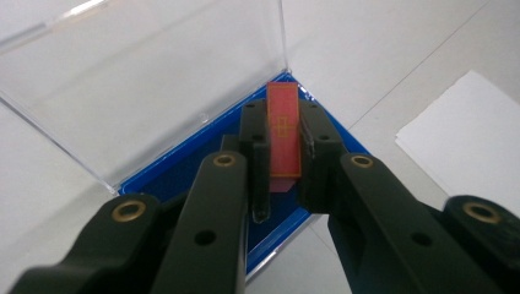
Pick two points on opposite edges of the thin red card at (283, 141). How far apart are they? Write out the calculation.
True size ≈ 4.3 cm
Edges: (282, 82), (285, 189)
Apparent size = √((285 − 282)² + (189 − 82)²) = 107 px
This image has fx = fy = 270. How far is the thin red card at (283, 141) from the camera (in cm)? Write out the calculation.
Depth = focal length × true size ÷ apparent size = 270 × 4.3 ÷ 107 = 10.9 cm
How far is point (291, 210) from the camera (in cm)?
15.3
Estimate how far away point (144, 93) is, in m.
0.19
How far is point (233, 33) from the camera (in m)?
0.22
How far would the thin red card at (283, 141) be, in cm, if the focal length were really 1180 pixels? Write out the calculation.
Depth = focal length × true size ÷ apparent size = 1180 × 4.3 ÷ 107 = 47.4 cm
